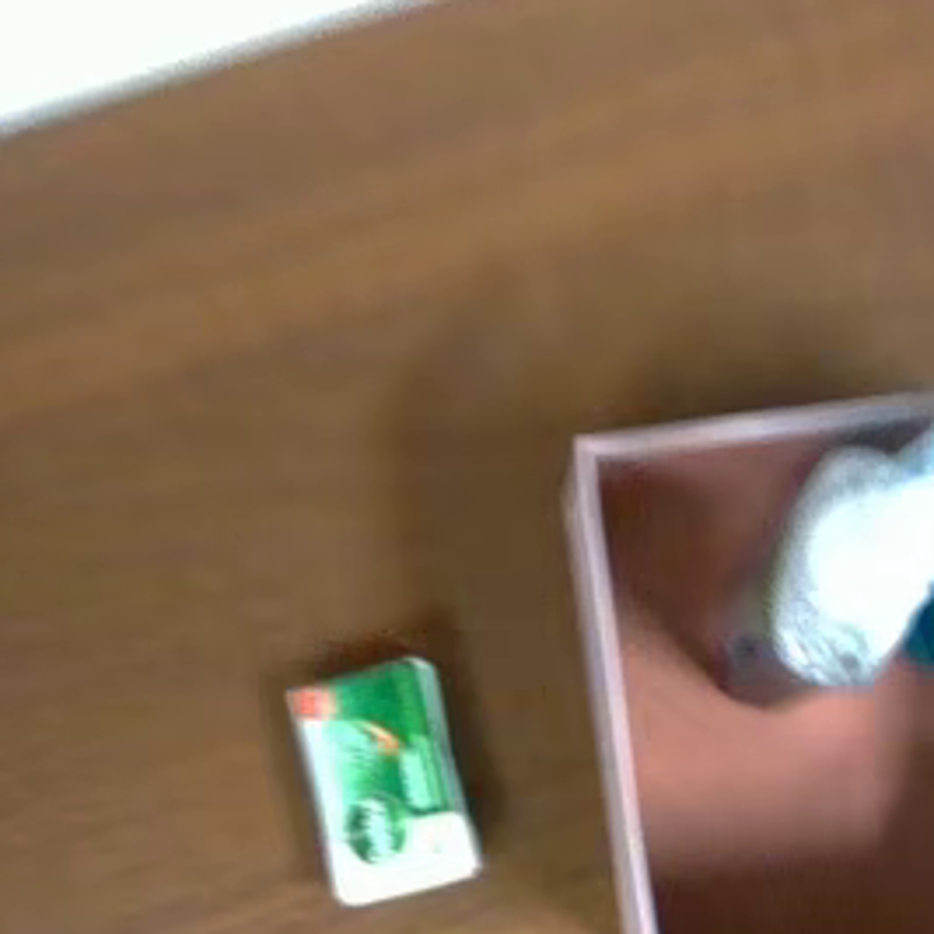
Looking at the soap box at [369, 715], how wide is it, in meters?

0.057

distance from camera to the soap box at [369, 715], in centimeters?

45.6

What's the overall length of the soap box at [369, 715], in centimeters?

8.8

